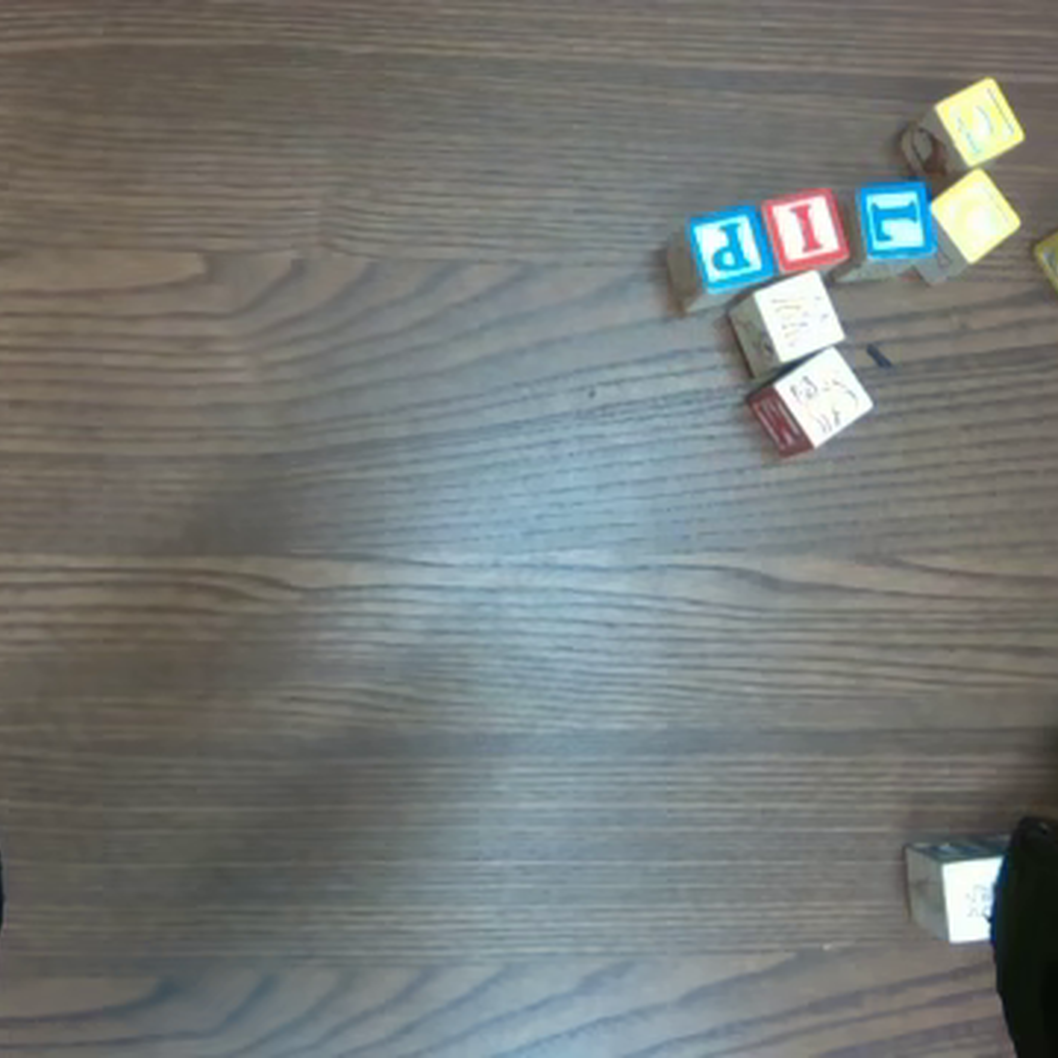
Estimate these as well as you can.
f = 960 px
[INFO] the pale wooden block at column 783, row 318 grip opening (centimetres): 3.7
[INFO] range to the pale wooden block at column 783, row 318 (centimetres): 37.6
